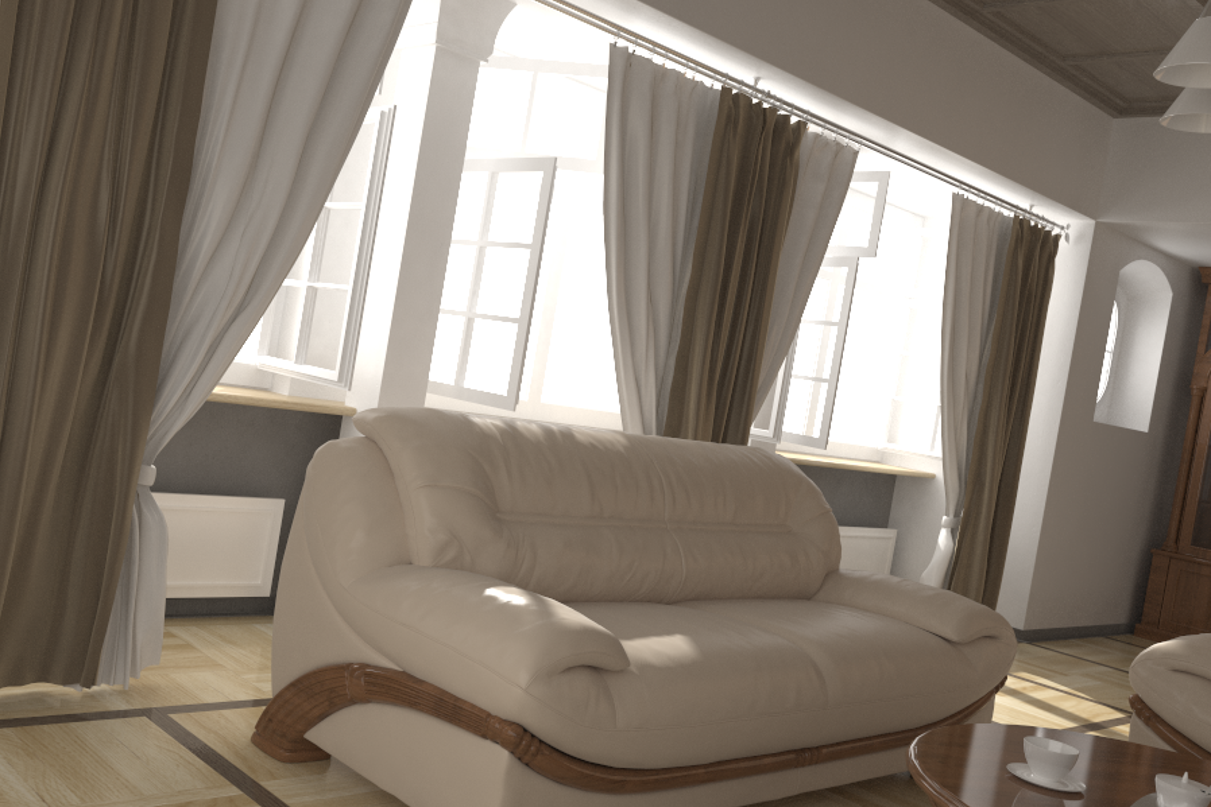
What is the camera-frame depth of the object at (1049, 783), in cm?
243.4
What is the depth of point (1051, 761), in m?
2.403
